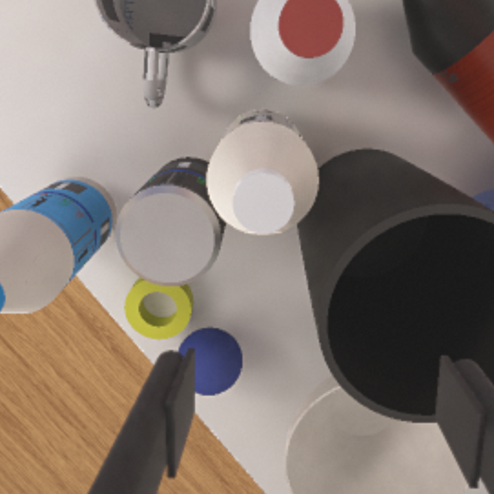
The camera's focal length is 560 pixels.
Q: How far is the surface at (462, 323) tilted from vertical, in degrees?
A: 0°
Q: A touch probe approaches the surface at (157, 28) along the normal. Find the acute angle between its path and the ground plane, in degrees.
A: 90°
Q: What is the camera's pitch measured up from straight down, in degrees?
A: 18°
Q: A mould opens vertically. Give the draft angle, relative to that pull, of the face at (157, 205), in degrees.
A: 89°
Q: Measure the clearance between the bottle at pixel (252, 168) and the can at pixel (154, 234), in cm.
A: 0.4 centimetres
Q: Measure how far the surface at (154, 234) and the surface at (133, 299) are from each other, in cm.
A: 14.1 centimetres
